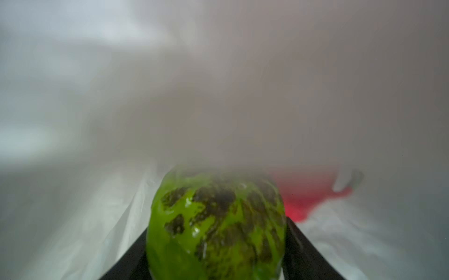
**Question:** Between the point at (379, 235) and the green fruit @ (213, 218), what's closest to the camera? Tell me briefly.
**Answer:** Looks like the green fruit @ (213, 218).

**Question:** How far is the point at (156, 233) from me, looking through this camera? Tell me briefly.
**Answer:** Roughly 6 cm from the viewpoint.

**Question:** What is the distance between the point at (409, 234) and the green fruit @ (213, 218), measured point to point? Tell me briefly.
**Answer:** About 20 cm apart.

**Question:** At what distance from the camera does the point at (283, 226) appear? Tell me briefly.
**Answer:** Close to 7 cm.

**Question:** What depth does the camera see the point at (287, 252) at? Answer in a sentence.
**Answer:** Its depth is about 7 cm.

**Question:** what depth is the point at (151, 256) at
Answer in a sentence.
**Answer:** It's 6 cm away.

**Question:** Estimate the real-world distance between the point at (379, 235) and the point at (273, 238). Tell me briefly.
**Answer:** Roughly 16 cm in a straight line.

